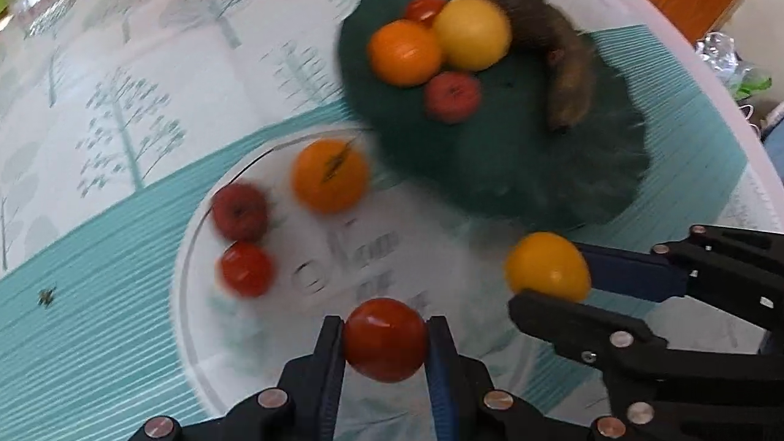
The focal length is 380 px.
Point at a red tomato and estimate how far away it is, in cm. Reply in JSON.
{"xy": [384, 340], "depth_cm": 10.7}
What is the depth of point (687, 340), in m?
0.203
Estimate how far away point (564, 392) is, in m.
0.184
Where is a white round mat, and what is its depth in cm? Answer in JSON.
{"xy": [299, 329], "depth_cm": 18.2}
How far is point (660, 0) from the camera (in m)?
1.110
